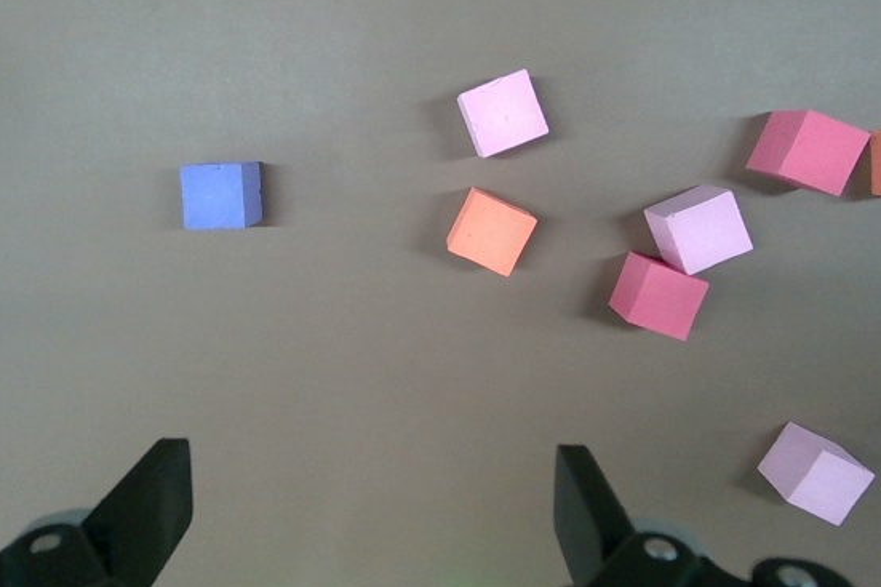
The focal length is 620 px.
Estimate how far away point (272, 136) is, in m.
0.62
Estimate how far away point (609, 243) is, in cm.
62.5
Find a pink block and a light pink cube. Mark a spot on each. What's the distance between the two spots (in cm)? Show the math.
Pink block: at (697, 227), depth ~ 55.8 cm
Light pink cube: at (811, 469), depth ~ 59.5 cm
Difference across the image ~ 26.6 cm
Depth difference = 59.5 - 55.8 = 3.7 cm
Straight-line distance = sqrt(difference across the image**2 + depth difference**2) = sqrt(26.6**2 + 3.7**2) = 26.9 cm
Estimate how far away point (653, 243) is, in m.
0.62
